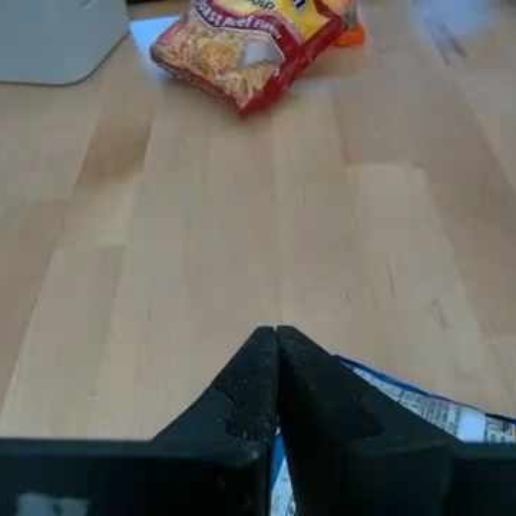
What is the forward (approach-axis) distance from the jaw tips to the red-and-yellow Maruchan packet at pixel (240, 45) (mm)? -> The red-and-yellow Maruchan packet at pixel (240, 45) is 282 mm ahead.
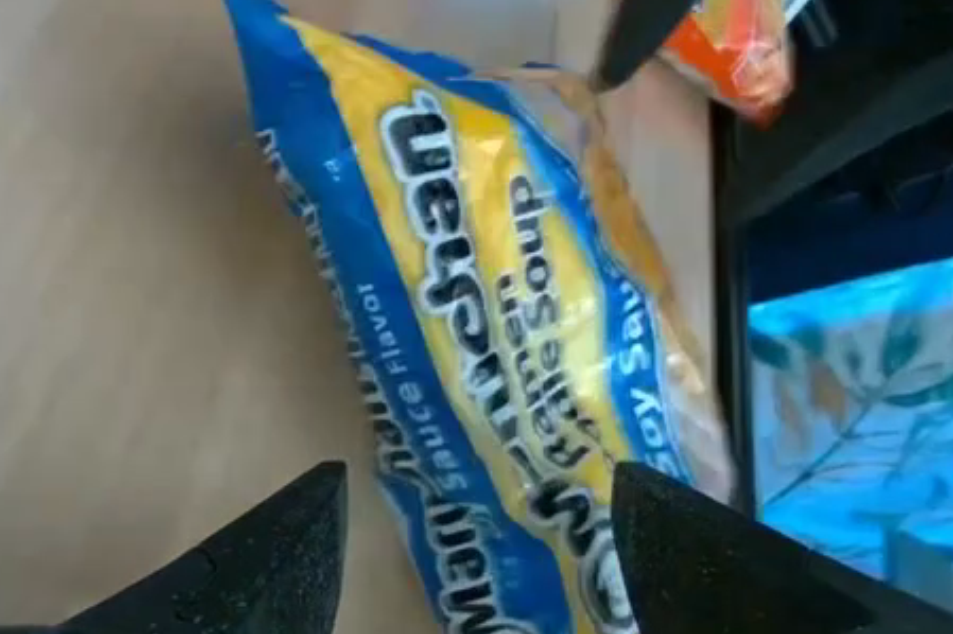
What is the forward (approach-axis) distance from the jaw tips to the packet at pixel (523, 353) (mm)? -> The packet at pixel (523, 353) is 15 mm ahead.
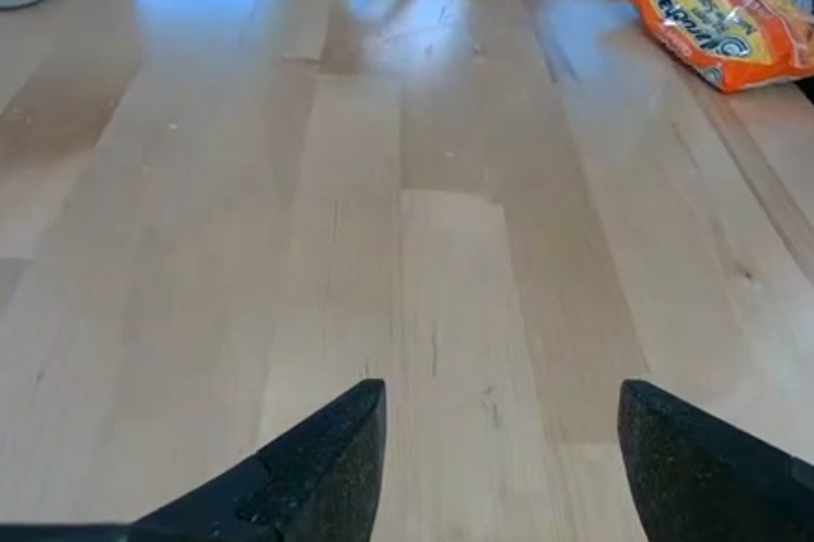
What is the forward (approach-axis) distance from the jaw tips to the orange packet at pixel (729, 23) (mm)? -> The orange packet at pixel (729, 23) is 360 mm ahead.
